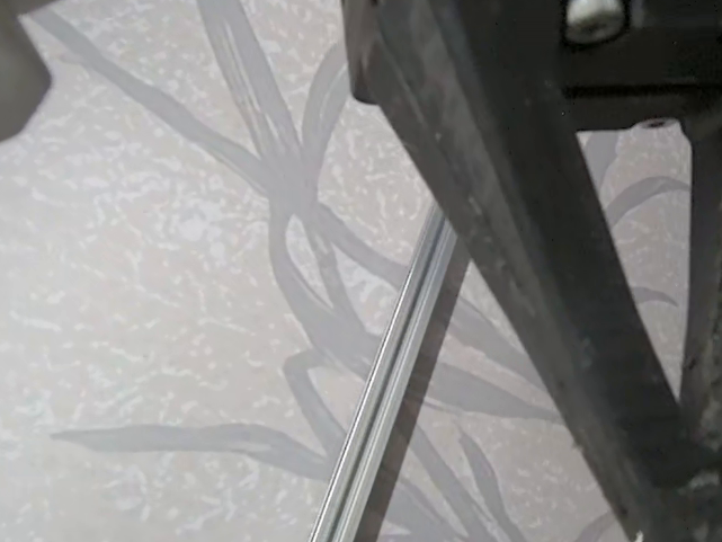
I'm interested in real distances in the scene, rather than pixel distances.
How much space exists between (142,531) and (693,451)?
1.960ft

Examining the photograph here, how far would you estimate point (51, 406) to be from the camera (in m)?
0.646

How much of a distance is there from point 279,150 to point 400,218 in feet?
0.382

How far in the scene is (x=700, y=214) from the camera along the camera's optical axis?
10.7cm

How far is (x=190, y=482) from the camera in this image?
643 mm

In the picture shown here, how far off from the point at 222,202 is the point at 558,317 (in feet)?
2.058

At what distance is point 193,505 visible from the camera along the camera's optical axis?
64.0 centimetres

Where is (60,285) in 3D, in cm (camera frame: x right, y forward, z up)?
(-21.2, 66.6, -0.9)

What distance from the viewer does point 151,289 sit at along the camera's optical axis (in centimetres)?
67.3

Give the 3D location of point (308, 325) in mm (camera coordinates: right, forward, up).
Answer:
(-36, 682, -42)

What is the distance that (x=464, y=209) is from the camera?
10.1 centimetres

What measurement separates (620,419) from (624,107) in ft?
0.143

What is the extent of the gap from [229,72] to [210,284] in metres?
0.178

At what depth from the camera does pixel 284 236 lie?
0.696 metres

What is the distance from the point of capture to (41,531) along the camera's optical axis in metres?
0.626

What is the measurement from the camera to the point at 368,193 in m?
0.715

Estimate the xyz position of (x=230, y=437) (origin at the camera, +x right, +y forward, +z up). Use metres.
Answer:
(-0.092, 0.654, -0.122)

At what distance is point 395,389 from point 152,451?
182 mm
